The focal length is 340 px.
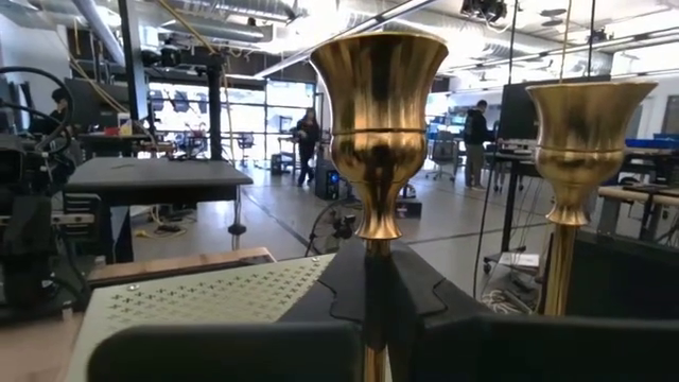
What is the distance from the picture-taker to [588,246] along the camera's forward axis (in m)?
1.806

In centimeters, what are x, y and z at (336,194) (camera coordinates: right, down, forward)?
(0.3, 2.6, 497.0)

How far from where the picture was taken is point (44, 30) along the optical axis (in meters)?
4.673

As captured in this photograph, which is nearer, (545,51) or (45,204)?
(45,204)

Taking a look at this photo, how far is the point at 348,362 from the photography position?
3.6 cm

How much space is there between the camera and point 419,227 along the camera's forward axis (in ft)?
12.835

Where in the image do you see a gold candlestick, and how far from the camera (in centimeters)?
(377, 118), 8.5 centimeters

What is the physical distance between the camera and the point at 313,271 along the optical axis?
14.14 inches

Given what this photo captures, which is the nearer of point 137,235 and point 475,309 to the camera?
point 475,309

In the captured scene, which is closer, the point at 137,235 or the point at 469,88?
the point at 137,235

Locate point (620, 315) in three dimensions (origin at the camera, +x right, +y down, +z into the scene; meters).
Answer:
(1.431, 0.619, 1.722)

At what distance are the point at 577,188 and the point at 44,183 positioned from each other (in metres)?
0.524

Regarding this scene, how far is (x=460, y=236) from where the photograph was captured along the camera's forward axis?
367.8 centimetres

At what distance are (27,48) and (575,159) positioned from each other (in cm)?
649.9

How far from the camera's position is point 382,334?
0.286 ft

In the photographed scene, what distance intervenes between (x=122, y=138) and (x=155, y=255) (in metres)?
1.310

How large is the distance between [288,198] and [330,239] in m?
2.395

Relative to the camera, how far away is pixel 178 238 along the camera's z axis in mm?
3210
